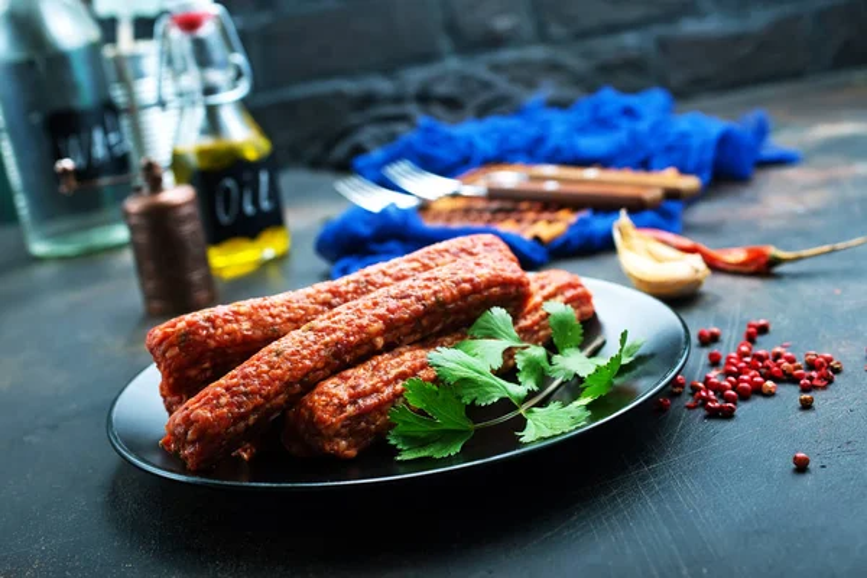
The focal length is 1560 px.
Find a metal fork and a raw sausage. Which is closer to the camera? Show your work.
Metal fork: at (525, 190), depth: about 82.6 cm
Raw sausage: at (338, 350), depth: about 56.3 cm
Comparison: 56.3 < 82.6
Closer to the camera: raw sausage
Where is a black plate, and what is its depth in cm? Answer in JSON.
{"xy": [377, 461], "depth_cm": 54.6}
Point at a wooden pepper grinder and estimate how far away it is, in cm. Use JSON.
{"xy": [168, 246], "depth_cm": 73.9}
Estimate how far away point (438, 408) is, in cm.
54.9
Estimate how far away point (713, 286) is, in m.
0.708
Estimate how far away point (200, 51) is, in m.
0.796
